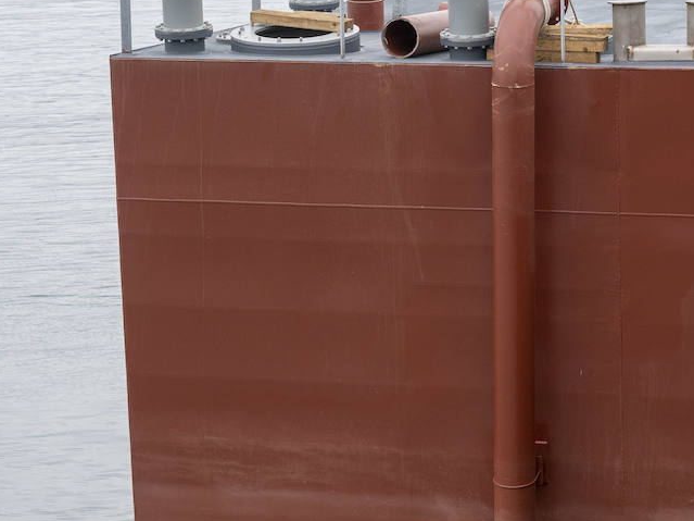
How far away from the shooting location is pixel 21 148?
29.4 m

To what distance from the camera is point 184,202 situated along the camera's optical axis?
1003cm

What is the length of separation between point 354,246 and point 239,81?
4.11ft

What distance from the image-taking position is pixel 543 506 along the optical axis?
9838mm

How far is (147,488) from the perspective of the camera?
10.5m

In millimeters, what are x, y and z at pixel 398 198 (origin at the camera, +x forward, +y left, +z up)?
(9685, -315, 382)

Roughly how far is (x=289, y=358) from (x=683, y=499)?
2627 millimetres

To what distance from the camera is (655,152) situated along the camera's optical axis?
926 centimetres

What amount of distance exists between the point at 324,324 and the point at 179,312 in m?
0.95

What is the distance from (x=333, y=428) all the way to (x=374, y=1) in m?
3.39

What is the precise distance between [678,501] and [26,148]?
70.6ft

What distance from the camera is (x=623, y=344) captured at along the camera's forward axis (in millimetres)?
9555

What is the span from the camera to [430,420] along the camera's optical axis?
9938 mm

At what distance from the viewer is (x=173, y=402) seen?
1034cm

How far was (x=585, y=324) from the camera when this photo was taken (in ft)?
31.4

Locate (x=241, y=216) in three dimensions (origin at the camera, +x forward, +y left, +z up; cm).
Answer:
(994, 66, 28)

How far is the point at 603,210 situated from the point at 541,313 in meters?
0.75

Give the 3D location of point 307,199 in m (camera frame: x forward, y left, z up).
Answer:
(9.83, 0.24, 0.38)
